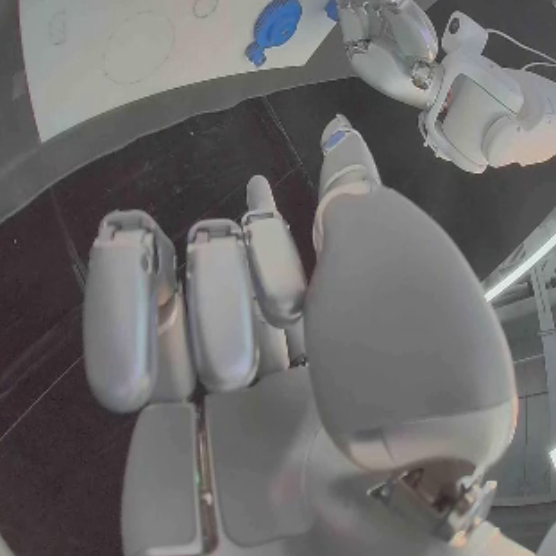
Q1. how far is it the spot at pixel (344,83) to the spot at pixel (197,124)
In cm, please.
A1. approximately 54.4 cm

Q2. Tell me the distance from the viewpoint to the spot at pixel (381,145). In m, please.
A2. approximately 0.827 m

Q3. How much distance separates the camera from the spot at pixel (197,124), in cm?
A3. approximately 70.2 cm

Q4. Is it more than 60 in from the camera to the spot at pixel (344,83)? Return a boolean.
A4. false

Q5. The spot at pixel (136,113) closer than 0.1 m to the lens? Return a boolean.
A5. false

